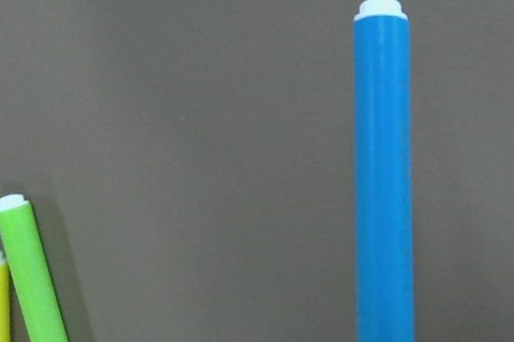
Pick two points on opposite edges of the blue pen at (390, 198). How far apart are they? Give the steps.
Real size ≈ 1.3 cm
Edges: (357, 199), (410, 198)
Size in the image = √((410 − 357)² + (199 − 198)²) = 53 px
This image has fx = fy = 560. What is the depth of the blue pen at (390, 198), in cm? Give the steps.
Depth = focal length × real size ÷ size in the image = 560 × 1.3 ÷ 53 = 13.7 cm
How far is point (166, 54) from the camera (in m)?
0.264
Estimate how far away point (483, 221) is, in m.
0.246
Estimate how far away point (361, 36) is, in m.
0.137
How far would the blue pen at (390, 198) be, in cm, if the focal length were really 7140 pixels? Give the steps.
Depth = focal length × real size ÷ size in the image = 7140 × 1.3 ÷ 53 = 175.1 cm
